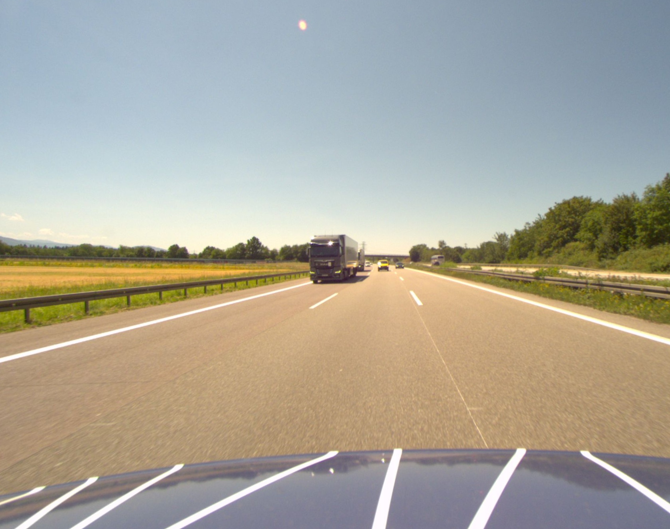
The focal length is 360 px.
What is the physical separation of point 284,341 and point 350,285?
1766 cm

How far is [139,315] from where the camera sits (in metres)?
14.1

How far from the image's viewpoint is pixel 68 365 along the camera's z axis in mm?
7297

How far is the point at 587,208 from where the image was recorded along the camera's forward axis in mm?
59270

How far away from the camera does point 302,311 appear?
12896 mm

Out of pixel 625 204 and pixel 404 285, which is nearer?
pixel 404 285

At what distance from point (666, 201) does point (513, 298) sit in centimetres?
3888

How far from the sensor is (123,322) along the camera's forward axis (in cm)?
1245

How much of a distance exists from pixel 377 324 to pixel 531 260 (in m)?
71.2

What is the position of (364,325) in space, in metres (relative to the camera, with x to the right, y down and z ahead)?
(0.87, 1.62, 9.67)

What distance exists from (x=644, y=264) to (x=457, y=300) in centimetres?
3662

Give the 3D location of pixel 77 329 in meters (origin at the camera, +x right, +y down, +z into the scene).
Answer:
(-6.89, 1.81, 11.50)

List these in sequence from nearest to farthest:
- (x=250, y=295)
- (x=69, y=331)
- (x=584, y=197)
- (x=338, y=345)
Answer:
(x=338, y=345)
(x=69, y=331)
(x=250, y=295)
(x=584, y=197)

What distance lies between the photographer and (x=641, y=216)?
3844 centimetres

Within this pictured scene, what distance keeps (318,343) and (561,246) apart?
66644 mm

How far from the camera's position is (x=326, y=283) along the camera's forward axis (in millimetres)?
28922

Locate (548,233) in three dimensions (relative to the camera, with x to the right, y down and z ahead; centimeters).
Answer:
(4136, -598, 6399)

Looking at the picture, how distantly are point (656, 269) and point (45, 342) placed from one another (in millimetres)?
45949

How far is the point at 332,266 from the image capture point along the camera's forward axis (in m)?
28.7

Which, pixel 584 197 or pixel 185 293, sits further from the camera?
pixel 584 197

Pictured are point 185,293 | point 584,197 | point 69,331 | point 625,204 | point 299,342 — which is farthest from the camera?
point 584,197

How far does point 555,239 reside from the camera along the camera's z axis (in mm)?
62935

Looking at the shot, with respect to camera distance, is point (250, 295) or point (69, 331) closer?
point (69, 331)
